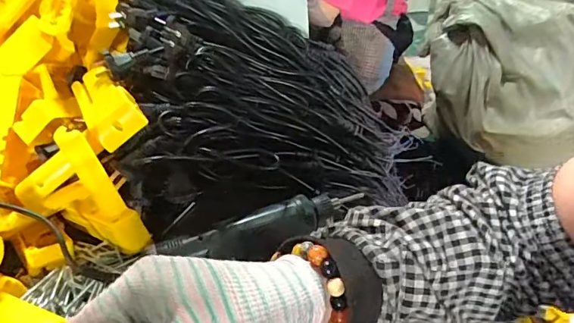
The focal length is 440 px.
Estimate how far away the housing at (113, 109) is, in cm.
44.7
